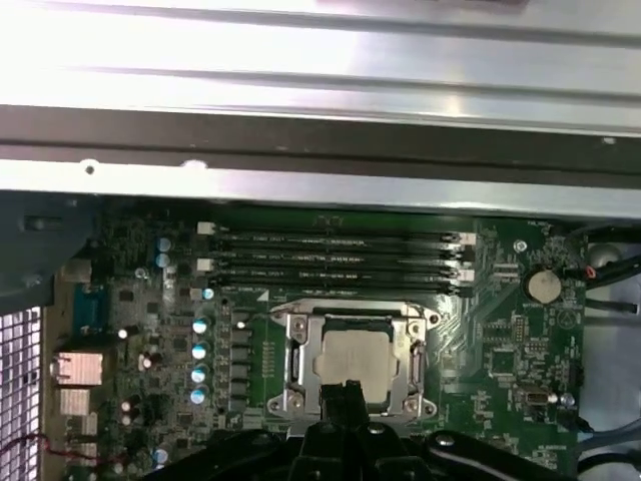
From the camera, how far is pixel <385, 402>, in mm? 234mm from the camera.
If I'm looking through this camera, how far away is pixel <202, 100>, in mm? It's about 260mm away.
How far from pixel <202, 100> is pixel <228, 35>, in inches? About 1.8in apart.
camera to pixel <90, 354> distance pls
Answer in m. 0.206m or so.
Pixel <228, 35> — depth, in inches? I'd say 10.1in.
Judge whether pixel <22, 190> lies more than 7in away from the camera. no
